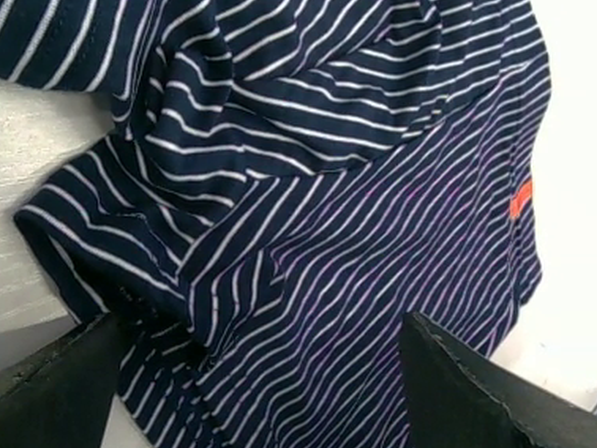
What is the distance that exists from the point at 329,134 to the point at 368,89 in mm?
27

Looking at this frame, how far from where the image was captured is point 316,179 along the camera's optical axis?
18.6cm

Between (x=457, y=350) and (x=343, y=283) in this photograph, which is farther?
(x=343, y=283)

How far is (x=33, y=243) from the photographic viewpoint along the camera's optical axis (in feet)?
0.430

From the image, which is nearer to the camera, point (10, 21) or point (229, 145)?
point (10, 21)

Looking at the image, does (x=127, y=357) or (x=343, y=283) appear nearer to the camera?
(x=127, y=357)

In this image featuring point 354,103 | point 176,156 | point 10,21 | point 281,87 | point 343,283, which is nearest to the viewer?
point 10,21

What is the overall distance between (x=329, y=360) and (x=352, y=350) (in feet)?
0.047

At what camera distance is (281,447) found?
0.210 m

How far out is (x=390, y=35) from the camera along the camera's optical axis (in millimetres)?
203

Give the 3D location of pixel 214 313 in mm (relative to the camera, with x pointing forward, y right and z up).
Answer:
(165, -23, -24)

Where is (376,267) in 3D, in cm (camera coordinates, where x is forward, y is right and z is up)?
(22.8, 2.9, -1.6)

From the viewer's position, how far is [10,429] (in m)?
0.089

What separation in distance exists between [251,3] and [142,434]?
11.6cm

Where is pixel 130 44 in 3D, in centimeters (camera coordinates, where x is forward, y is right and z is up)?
(12.6, -3.5, 3.7)

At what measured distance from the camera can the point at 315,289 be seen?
0.204 meters

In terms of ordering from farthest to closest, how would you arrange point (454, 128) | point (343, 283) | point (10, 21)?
point (454, 128)
point (343, 283)
point (10, 21)

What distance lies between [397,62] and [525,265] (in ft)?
0.591

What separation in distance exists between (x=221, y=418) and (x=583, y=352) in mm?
426

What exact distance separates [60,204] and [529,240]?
0.900 feet

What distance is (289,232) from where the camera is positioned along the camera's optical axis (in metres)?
0.185

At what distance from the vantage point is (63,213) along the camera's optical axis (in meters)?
0.132

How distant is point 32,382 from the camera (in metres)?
0.098
